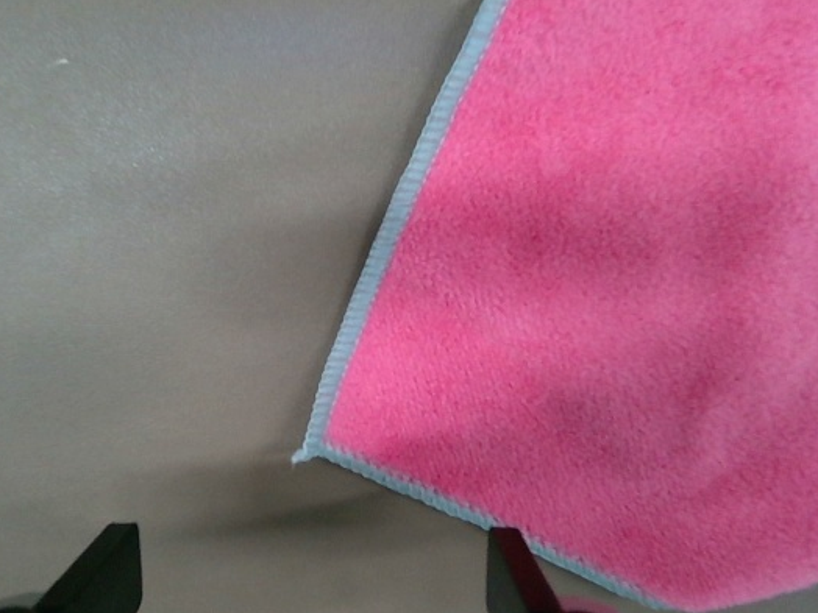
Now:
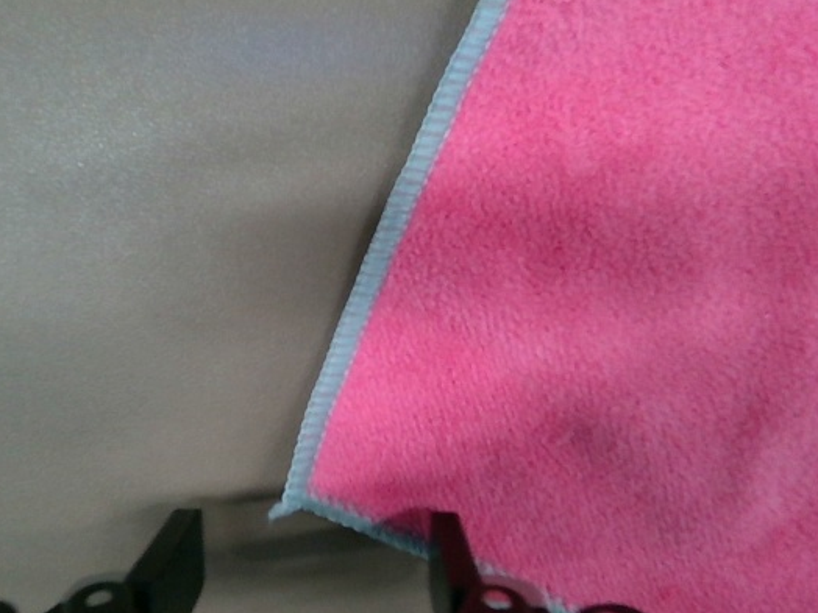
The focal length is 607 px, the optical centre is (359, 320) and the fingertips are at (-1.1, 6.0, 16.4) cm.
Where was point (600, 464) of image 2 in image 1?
[572, 421]
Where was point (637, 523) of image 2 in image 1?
[604, 472]
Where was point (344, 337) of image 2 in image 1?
[355, 311]
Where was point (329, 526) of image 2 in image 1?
[341, 471]
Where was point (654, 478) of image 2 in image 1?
[618, 432]
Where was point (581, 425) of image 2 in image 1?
[555, 387]
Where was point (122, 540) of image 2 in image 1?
[171, 497]
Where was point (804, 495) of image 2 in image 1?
[745, 448]
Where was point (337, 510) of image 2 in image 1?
[348, 458]
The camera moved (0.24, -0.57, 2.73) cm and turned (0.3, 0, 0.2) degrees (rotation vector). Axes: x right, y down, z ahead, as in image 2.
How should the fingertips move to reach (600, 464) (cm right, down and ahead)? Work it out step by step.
Match in image 1: (572, 421)
Lens distortion: small
Corrected for the turn = (572, 421) rotated by (-0.3, 0, -0.2) degrees = (573, 424)
Shift in y = 424 - 464 = -40 px
Pixels from centre = 424 - 320 = 104 px
Depth = (focal length · move down - pixels from centre · move ahead) / shift = (607 · (-0.57) - 104 · 2.73) / (-40) = (-345.99 - 283.92) / (-40) = -629.91 / (-40) = 15.7 cm
Right of the camera = (x - centre x) · depth / focal length = (600 - 359) · 15.7 / 607 = 6.2 cm
Down from the camera = (y - centre y) · depth / focal length = (464 - 320) · 15.7 / 607 = 3.7 cm
From the fingertips = (right, down, depth) - fingertips = (6.2, 3.7, 15.7) - (-1.1, 6.0, 16.4) = (7.3, -2.3, -0.7) cm
Is that point where the fingertips would close? no
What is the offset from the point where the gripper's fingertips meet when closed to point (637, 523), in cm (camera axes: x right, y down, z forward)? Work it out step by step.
Match in image 1: (604, 472)
Lens distortion: small
Corrected for the turn = (604, 472) rotated by (-0.3, 0, -0.2) degrees = (605, 475)
Shift in y = 475 - 523 = -48 px
Pixels from centre = 475 - 320 = 155 px
Depth = (focal length · move down - pixels from centre · move ahead) / shift = (607 · (-0.57) - 155 · 2.73) / (-48) = (-345.99 - 423.15) / (-48) = -769.14 / (-48) = 16.0 cm
Right of the camera = (x - centre x) · depth / focal length = (637 - 359) · 16.0 / 607 = 7.3 cm
Down from the camera = (y - centre y) · depth / focal length = (523 - 320) · 16.0 / 607 = 5.4 cm
From the fingertips = (right, down, depth) - fingertips = (7.3, 5.4, 16.0) - (-1.1, 6.0, 16.4) = (8.4, -0.6, -0.4) cm
Is that point where the fingertips would close? no
